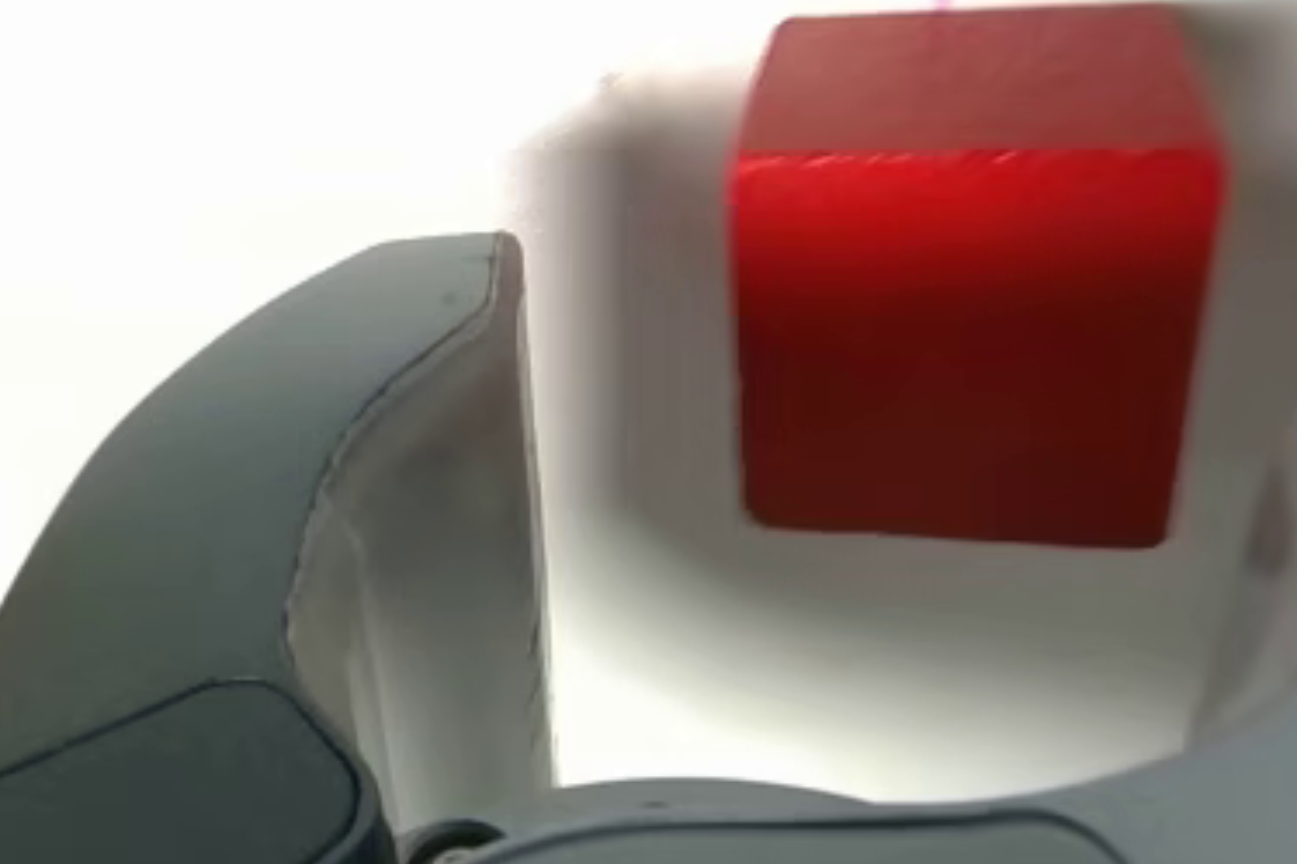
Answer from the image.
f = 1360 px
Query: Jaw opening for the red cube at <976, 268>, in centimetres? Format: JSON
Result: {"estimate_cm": 3.8}
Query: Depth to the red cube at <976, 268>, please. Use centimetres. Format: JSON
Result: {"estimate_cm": 11.0}
